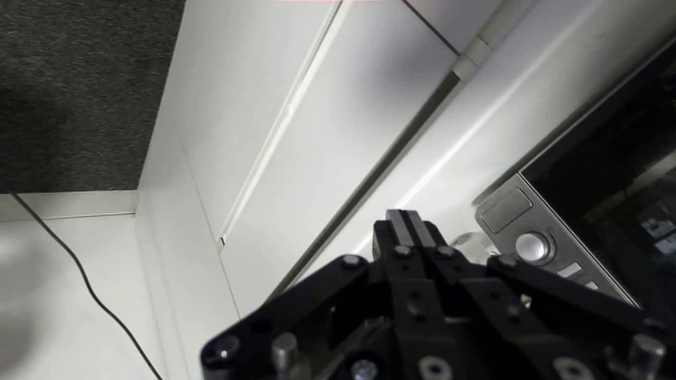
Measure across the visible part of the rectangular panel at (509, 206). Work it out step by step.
True size ≈ 6.3 cm
Endpoints: (485, 225), (526, 194)
Apparent size = √((526 - 485)² + (225 - 194)²) = 51 px
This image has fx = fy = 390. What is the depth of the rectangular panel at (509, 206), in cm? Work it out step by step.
Distance from the camera = focal length × true size / apparent size = 390 × 6.3 / 51 = 48.2 cm
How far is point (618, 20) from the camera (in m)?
0.310
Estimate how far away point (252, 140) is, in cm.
72.7
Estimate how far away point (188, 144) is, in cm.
103.0
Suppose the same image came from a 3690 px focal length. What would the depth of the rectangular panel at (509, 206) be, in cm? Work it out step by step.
Distance from the camera = focal length × true size / apparent size = 3690 × 6.3 / 51 = 455.8 cm
